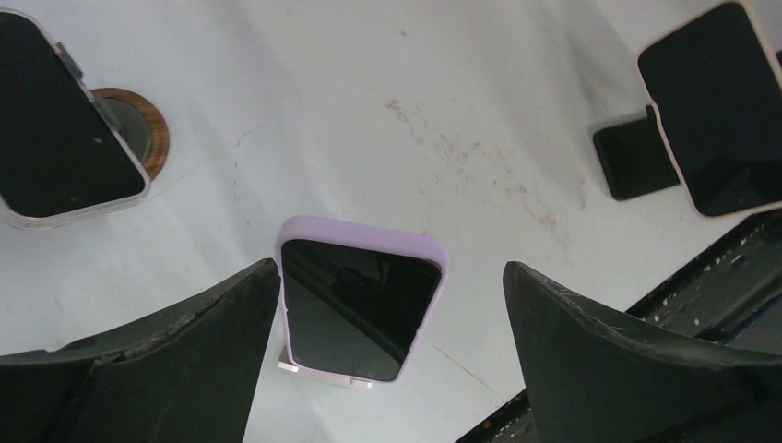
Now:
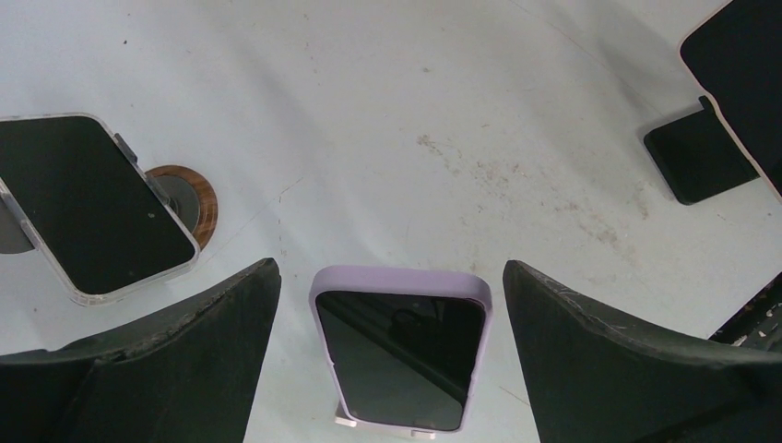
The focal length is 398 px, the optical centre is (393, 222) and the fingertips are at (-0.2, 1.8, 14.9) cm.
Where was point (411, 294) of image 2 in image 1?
[375, 250]
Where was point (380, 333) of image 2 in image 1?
[323, 288]
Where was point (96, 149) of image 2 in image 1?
[34, 56]
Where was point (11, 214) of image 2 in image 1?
out of view
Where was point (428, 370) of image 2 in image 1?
[367, 327]
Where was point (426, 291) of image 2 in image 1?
[389, 248]
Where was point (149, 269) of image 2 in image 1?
[93, 198]
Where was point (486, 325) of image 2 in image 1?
[440, 284]
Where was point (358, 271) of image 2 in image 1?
[327, 224]
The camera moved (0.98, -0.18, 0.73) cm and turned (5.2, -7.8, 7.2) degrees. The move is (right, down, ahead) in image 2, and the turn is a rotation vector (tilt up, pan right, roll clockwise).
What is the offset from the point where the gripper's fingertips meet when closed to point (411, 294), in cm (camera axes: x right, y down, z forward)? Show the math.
In image 1: (375, 250)
Lens distortion: small
Corrected for the turn = (375, 250) rotated by (-5.2, 7.8, -7.2) degrees = (435, 285)
Disparity in x = 435 - 411 = 24 px
Pixels from centre = 435 - 393 = 42 px
Depth = (focal length × move right - pixels from centre × move ahead) / disparity = (398 × 0.98 - 42 × 0.73) / 24 = (390.04 - 30.66) / 24 = 359.38 / 24 = 15.0 cm
Right of the camera = (x - centre x) × depth / focal length = (411 - 393) × 15.0 / 398 = 0.7 cm
Down from the camera = (y - centre y) × depth / focal length = (294 - 222) × 15.0 / 398 = 2.7 cm
Offset = (right, down, depth) - fingertips = (0.7, 2.7, 15.0) - (-0.2, 1.8, 14.9) = (0.9, 0.9, 0.1) cm
Between the fingers? yes
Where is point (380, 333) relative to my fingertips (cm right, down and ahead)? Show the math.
In image 1: (323, 288)
Lens distortion: small
Corrected for the turn = (323, 288) rotated by (-5.2, 7.8, -7.2) degrees = (388, 330)
Disparity in x = 388 - 380 = 8 px, too small to triangulate
Depth by eye ≈ 17.1 cm
Right of the camera = (x - centre x) × depth / focal length = (380 - 393) × 17.1 / 398 = -0.6 cm
Down from the camera = (y - centre y) × depth / focal length = (333 - 222) × 17.1 / 398 = 4.8 cm
Offset = (right, down, depth) - fingertips = (-0.6, 4.8, 17.1) - (-0.2, 1.8, 14.9) = (-0.4, 3.0, 2.2) cm
Between the fingers? no
